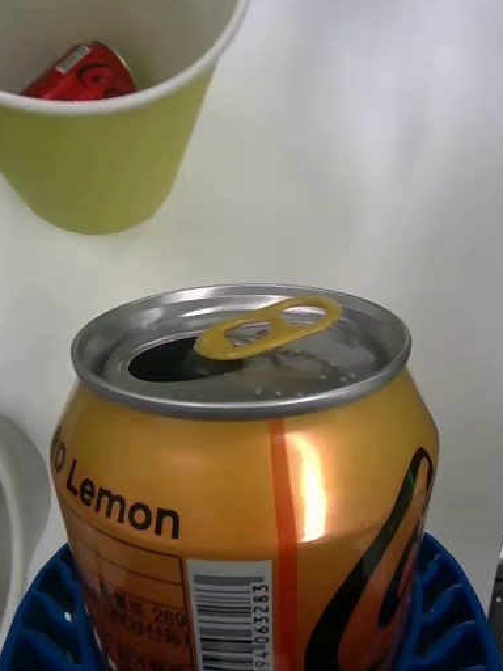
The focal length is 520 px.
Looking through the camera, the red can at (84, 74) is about 43.4 centimeters away.
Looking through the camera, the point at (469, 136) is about 60.5 centimeters away.
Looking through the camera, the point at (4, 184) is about 47.8 centimeters away.
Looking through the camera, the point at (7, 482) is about 21.5 centimeters away.
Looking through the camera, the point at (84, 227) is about 46.2 centimeters away.
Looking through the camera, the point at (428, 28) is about 62.1 centimeters away.
